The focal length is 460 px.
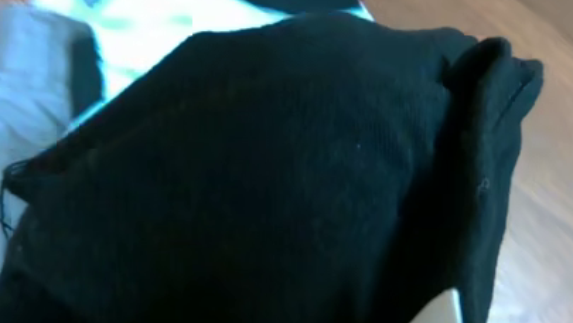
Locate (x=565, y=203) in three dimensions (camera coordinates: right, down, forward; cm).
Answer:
(25.7, 3.9, 40.0)

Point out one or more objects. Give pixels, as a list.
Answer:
- black garment (258, 196)

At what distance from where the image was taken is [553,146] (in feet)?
1.354

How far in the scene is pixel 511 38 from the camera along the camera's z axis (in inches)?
17.17

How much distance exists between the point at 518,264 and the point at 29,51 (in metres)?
0.407

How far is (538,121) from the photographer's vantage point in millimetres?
418

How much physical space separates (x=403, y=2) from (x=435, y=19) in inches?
1.37

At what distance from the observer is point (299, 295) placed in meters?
0.106

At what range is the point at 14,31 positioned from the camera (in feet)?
1.017

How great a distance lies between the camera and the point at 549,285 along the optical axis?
38.1cm

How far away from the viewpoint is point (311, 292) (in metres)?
0.106

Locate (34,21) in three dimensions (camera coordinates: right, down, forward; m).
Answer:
(-0.161, -0.090, 0.310)

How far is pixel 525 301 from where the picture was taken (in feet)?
1.235
